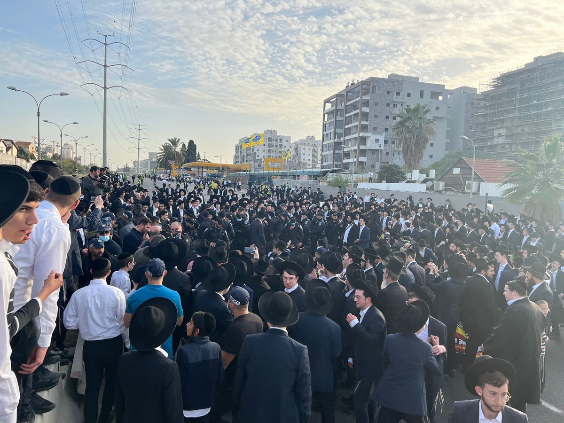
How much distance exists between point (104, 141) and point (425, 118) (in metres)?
38.2

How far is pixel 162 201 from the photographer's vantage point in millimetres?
12789

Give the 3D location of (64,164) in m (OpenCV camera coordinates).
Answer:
(-36.34, -7.88, 61.97)

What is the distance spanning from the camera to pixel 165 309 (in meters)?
3.29

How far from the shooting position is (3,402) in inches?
75.2

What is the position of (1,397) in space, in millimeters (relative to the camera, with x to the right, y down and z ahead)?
(-1444, 958, 1910)

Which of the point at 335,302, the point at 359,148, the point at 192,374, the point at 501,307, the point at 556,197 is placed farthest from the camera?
the point at 359,148

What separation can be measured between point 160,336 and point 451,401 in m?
4.56

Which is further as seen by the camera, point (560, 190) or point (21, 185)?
point (560, 190)

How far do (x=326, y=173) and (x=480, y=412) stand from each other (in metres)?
58.3

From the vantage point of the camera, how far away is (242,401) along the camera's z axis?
11.2 feet

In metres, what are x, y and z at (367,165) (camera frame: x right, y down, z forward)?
(16.32, -8.81, 70.69)

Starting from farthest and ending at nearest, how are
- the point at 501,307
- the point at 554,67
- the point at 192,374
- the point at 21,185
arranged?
the point at 554,67 → the point at 501,307 → the point at 192,374 → the point at 21,185

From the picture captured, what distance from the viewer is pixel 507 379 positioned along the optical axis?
113 inches

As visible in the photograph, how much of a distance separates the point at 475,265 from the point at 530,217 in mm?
12699

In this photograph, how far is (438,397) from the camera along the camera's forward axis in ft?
16.2

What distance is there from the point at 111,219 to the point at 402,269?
539cm

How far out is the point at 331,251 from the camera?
22.4 feet

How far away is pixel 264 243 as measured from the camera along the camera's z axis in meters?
11.9

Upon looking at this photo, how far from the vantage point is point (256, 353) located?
11.1 feet

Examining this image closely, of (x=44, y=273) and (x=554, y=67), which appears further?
(x=554, y=67)

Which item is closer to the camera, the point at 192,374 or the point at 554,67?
the point at 192,374

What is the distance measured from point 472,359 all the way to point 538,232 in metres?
10.2
